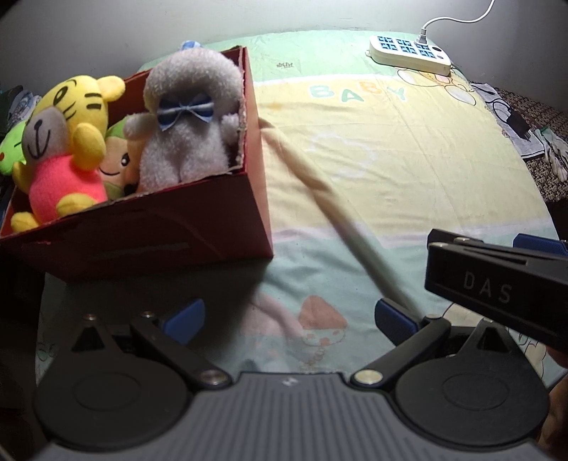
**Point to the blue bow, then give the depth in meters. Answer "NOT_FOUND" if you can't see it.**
(203, 111), 0.16m

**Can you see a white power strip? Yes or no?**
Yes

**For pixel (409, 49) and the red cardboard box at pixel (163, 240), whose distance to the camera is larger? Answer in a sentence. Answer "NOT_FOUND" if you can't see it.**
Of pixel (409, 49) and the red cardboard box at pixel (163, 240), the one sitting further away is pixel (409, 49).

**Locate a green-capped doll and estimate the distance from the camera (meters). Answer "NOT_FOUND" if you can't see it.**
(117, 156), 0.21m

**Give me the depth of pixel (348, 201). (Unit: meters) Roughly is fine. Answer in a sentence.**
The camera sees pixel (348, 201) at a depth of 0.26m.

